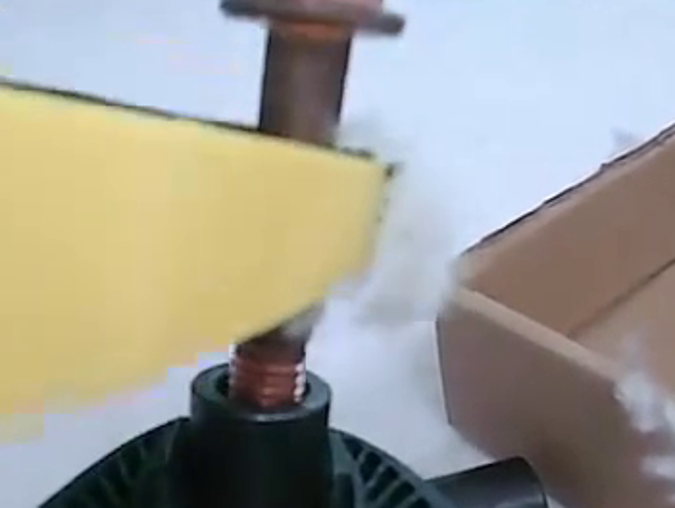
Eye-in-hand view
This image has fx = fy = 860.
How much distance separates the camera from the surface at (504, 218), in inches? Its depth is about 11.3 inches.
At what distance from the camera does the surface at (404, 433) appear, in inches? The depth is 8.2 inches.
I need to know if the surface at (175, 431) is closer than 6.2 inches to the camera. Yes
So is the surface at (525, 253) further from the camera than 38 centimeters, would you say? No
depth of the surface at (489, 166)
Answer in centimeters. That's 31.9 centimeters.
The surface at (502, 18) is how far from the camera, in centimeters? That's 45.0 centimeters.
